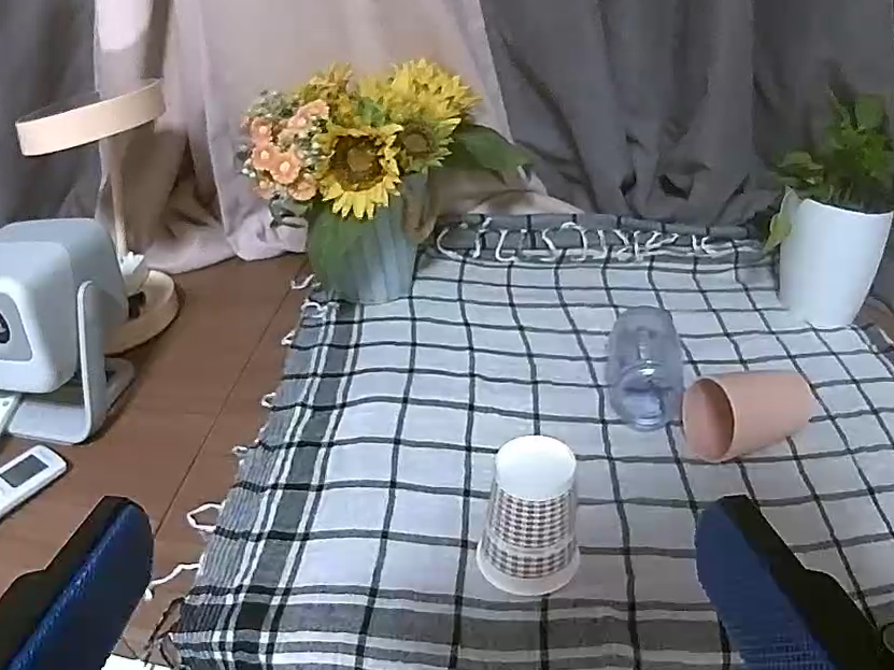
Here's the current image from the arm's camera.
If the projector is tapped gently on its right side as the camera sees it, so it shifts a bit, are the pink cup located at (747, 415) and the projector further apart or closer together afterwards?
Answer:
Further apart.
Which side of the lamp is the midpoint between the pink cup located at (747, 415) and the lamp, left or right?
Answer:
Right.
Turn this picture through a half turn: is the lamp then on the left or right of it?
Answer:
Right.
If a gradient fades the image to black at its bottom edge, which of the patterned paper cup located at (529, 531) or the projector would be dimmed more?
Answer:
The patterned paper cup.
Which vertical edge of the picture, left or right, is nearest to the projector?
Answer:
Left.
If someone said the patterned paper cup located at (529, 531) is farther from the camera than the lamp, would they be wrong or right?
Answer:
Wrong.
